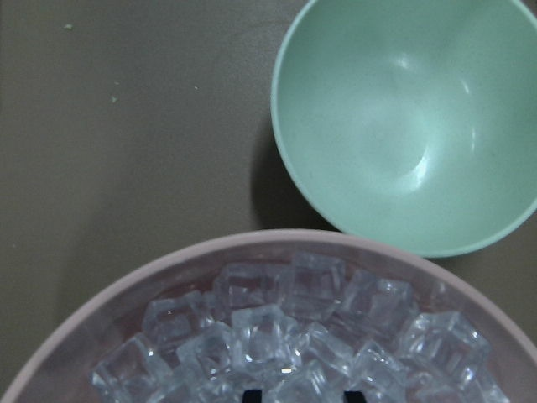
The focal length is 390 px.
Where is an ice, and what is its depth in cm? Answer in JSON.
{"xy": [176, 319], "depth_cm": 16.0}
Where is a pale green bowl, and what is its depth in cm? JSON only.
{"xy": [404, 100], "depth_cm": 22.4}
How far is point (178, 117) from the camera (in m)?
0.22
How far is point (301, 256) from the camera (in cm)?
15.0
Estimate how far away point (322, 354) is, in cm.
16.3
